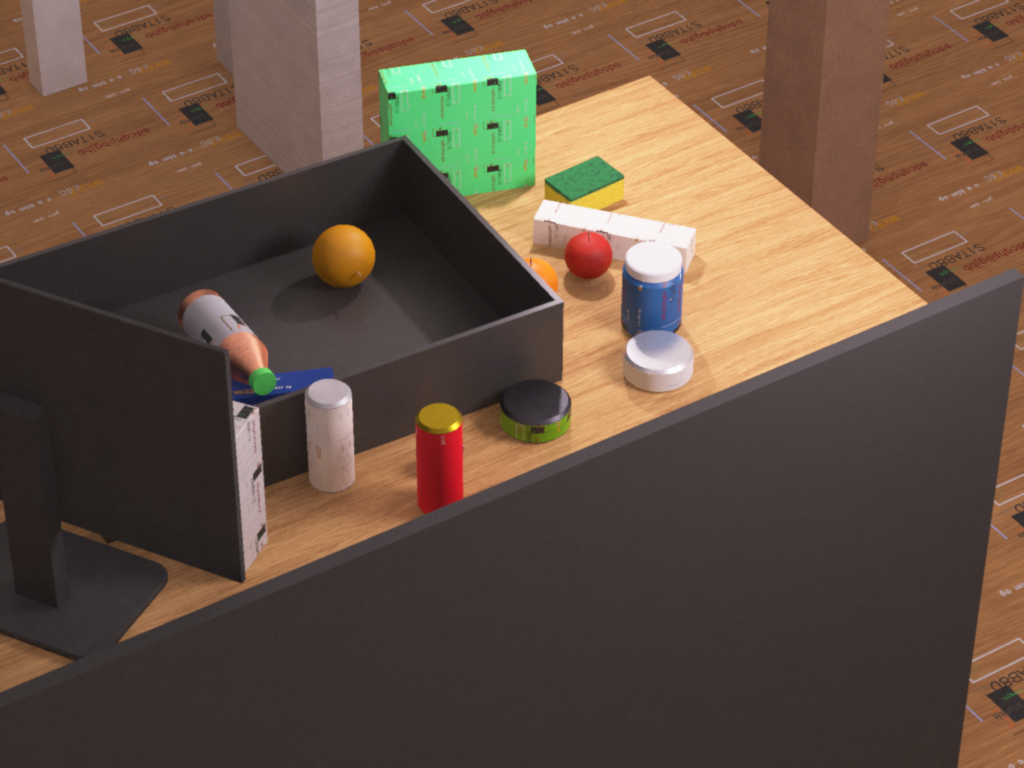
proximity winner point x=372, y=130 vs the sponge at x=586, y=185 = the sponge at x=586, y=185
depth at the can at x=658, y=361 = 11.9 ft
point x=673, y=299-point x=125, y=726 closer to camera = point x=125, y=726
